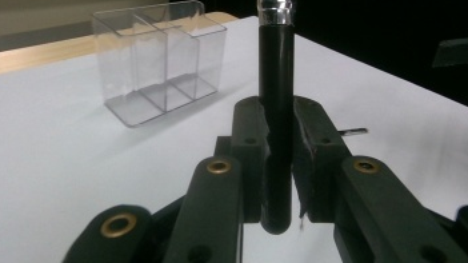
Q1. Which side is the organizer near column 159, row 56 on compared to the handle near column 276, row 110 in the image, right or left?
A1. left

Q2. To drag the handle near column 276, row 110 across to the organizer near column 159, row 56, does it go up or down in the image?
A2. up

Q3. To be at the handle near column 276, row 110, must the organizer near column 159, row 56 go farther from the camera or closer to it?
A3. closer

